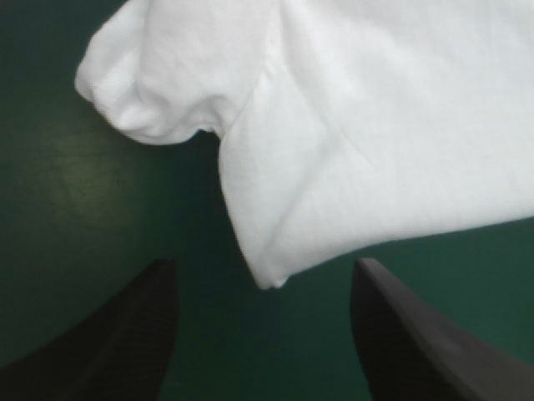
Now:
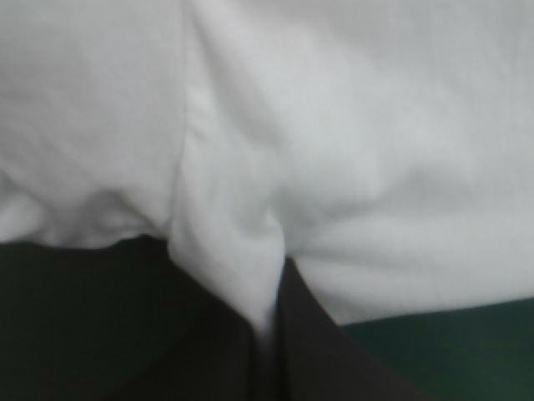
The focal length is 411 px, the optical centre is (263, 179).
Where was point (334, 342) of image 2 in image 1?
on the gripper
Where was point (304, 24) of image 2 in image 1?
[335, 17]
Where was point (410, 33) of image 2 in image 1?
[400, 25]
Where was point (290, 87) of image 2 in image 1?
[325, 54]
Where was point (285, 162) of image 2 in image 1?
[321, 102]
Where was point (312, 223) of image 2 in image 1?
[337, 147]
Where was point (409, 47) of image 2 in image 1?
[399, 33]
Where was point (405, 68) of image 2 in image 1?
[397, 47]
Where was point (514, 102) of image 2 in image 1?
[469, 71]
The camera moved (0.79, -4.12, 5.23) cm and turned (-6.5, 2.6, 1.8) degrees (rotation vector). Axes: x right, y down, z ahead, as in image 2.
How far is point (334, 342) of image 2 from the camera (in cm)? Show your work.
Same point in image 1: it moves with the camera, so can't triangulate
Depth by eye ≈ 7.6 cm
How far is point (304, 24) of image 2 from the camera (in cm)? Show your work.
Same point in image 1: (335, 17)
Lens distortion: small
Corrected for the turn = (335, 17) rotated by (6.5, -2.6, -1.8) degrees = (313, -40)
Parallax in y = -40 - 24 = -64 px
Pixels from centre = -40 - 179 = -219 px
Depth = (focal length · move down - pixels from centre · move ahead) / parallax = (411 · (-4.12) - (-219) · 5.23) / (-64) = (-1693.32 - (-1145.37)) / (-64) = -547.95 / (-64) = 8.6 cm
